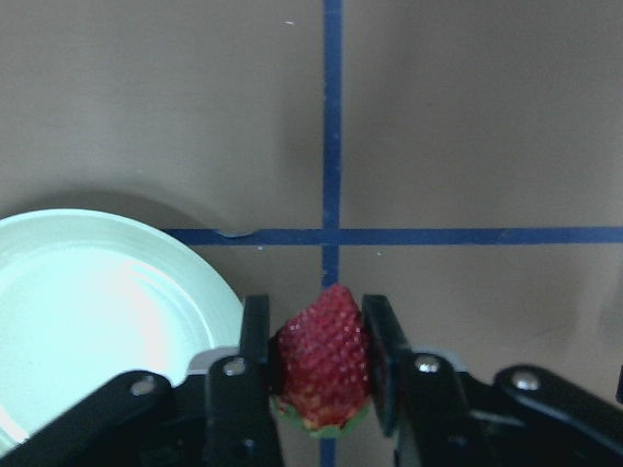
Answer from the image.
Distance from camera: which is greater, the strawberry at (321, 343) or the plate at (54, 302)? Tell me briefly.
The plate is the more distant one.

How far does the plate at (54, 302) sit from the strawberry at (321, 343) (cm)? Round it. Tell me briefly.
My estimate is 21 centimetres.

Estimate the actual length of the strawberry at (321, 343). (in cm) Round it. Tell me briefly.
around 4 centimetres

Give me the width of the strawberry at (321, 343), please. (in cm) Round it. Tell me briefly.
About 2 centimetres, judging by the image.

